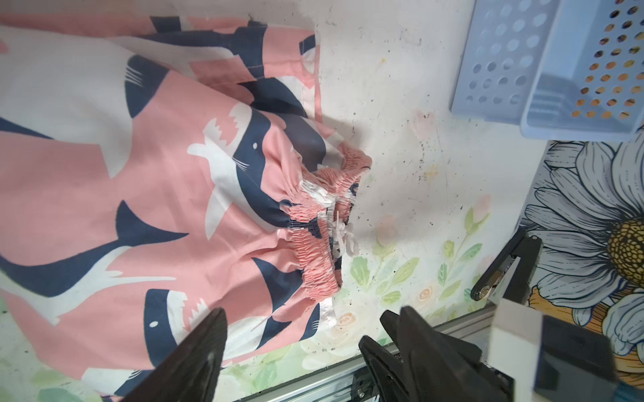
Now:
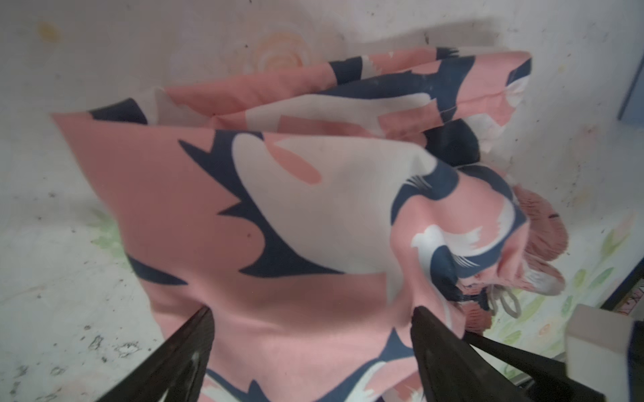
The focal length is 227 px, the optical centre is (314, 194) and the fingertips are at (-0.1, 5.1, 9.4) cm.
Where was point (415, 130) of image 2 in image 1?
[228, 80]
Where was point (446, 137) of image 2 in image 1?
[268, 93]
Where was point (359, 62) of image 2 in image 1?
[177, 20]
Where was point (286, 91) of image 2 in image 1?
[109, 30]
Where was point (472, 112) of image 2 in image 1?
[281, 73]
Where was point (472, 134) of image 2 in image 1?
[292, 94]
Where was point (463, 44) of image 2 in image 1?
[276, 22]
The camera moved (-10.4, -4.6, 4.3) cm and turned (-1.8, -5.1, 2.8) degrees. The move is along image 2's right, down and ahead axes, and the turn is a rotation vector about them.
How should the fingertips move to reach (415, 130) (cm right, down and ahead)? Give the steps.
Same point in image 1: (228, 80)
Lens distortion: small
Corrected for the turn = (228, 80) rotated by (1.8, 5.1, -2.8) degrees = (244, 78)
Disparity in x = 244 - 415 = -171 px
Pixels from centre = 244 - 314 = -70 px
Depth = (focal length · move right - pixels from centre · move ahead) / disparity = (227 · (-10.4) - (-70) · 4.3) / (-171) = (-2360.8 - (-301)) / (-171) = -2059.8 / (-171) = 12.0 cm
Right of the camera ≈ 5.4 cm
Down from the camera ≈ -3.2 cm
Offset = (right, down, depth) - fingertips = (5.4, -3.2, 12.0) - (-0.1, 5.1, 9.4) = (5.5, -8.3, 2.6) cm
If I closed now, would that point be between the fingertips? no
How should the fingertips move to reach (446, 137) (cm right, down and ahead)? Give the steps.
Same point in image 1: (268, 93)
Lens distortion: small
Corrected for the turn = (268, 93) rotated by (1.8, 5.1, -2.8) degrees = (283, 88)
Disparity in x = 283 - 446 = -163 px
Pixels from centre = 283 - 314 = -31 px
Depth = (focal length · move right - pixels from centre · move ahead) / disparity = (227 · (-10.4) - (-31) · 4.3) / (-163) = (-2360.8 - (-133.3)) / (-163) = -2227.5 / (-163) = 13.7 cm
Right of the camera ≈ 8.0 cm
Down from the camera ≈ -3.2 cm
Offset = (right, down, depth) - fingertips = (8.0, -3.2, 13.7) - (-0.1, 5.1, 9.4) = (8.1, -8.3, 4.3) cm
If I closed now, would that point be between the fingertips? no
